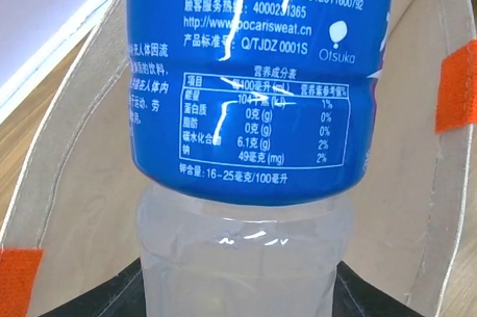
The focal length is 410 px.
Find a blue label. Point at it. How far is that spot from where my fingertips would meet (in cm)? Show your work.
Where the fingertips would meet: pixel (242, 254), depth ≈ 14.9 cm
Blue label: pixel (255, 45), depth ≈ 7.4 cm
Forward = object depth - fingertip depth = 7.4 - 14.9 = -7.5 cm
Right of the fingertips ≈ 0.6 cm
Down from the fingertips ≈ -4.8 cm
Straight-line distance = √(forward² + right² + down²) = √((-7.5)² + 0.6² + (-4.8)²) = 8.9 cm
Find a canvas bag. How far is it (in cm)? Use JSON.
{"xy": [68, 235], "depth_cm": 22.4}
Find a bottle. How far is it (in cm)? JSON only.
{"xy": [240, 276], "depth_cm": 10.3}
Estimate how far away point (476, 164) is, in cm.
41.7
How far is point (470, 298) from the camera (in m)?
0.403
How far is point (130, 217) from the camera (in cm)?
30.3
